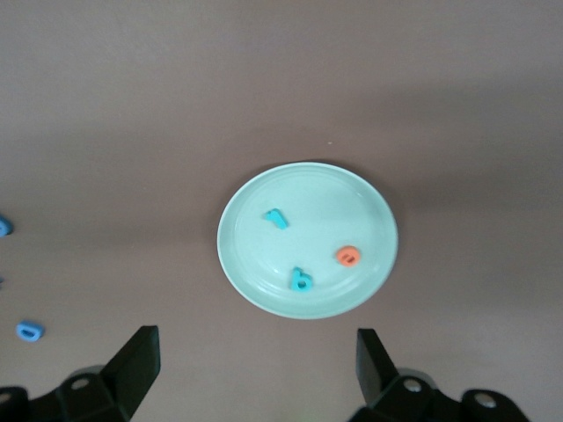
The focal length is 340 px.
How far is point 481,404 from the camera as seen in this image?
0.094 metres

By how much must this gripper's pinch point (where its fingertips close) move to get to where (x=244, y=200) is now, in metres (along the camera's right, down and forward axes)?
(-0.032, -0.072, 0.209)

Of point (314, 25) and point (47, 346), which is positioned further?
point (47, 346)

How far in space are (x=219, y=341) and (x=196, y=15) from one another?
0.402m

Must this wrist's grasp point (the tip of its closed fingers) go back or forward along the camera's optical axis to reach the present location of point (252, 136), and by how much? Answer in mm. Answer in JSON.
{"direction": "forward", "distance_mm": 190}

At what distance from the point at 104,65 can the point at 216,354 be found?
0.395m

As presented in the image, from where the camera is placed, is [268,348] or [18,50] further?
[268,348]

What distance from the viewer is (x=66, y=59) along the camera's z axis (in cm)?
33.3

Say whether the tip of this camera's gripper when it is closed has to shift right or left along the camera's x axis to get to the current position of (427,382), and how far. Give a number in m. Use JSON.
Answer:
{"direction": "right", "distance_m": 0.056}

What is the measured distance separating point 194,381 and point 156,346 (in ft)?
1.411

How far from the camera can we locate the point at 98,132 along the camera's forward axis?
0.362 meters

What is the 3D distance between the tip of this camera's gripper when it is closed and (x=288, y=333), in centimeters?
32.2

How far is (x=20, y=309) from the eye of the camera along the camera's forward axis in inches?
18.76

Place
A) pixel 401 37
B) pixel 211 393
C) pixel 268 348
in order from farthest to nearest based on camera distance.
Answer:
pixel 211 393 > pixel 268 348 > pixel 401 37

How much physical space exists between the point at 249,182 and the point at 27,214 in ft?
0.935

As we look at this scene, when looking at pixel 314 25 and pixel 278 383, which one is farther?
pixel 278 383

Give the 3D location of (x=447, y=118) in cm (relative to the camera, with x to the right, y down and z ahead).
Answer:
(16.2, -9.3, 33.5)

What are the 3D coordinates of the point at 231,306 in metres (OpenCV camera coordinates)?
(-0.069, 0.125, 0.452)

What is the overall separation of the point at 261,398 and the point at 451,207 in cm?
40.0

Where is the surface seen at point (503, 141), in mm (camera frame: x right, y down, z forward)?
(223, -71, 342)

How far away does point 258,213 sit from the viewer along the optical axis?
385 mm

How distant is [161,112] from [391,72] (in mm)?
232

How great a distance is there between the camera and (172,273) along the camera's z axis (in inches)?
17.13

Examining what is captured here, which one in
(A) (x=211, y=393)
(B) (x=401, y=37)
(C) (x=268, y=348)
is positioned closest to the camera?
(B) (x=401, y=37)

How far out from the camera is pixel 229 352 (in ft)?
1.603

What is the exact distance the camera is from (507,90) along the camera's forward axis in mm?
322

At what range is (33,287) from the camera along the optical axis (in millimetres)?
458
